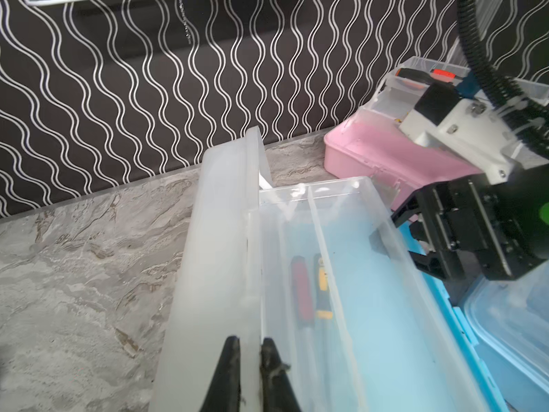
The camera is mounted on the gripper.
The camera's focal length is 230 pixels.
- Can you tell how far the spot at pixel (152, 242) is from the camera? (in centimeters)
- 37.7 centimeters.
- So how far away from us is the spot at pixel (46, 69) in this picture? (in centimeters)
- 32.4 centimeters.
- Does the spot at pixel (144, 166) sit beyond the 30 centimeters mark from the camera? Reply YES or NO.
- YES.
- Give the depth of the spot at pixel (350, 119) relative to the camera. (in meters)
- 0.494 meters.
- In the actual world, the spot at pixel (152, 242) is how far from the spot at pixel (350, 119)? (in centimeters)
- 44.8 centimeters.
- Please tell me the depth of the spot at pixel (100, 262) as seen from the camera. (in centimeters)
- 35.5 centimeters.
